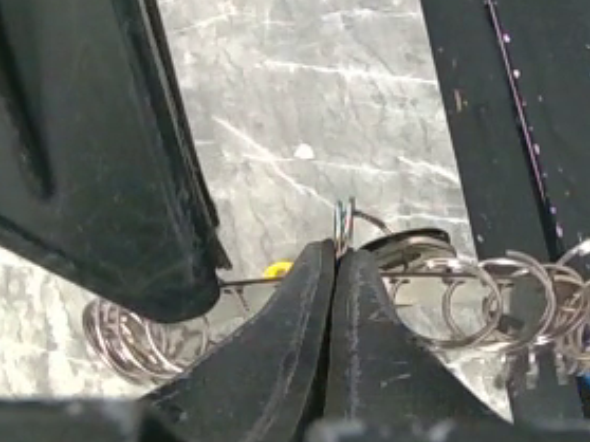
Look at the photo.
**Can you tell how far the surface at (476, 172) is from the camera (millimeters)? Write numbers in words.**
Three hundred eighty-nine millimetres

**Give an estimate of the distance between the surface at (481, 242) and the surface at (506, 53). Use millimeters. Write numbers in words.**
Ninety-eight millimetres

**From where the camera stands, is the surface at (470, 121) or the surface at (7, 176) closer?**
The surface at (7, 176)

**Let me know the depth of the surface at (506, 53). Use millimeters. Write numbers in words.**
Four hundred two millimetres

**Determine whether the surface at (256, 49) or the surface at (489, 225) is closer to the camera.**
The surface at (489, 225)

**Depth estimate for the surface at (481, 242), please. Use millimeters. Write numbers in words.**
Three hundred seventy-eight millimetres

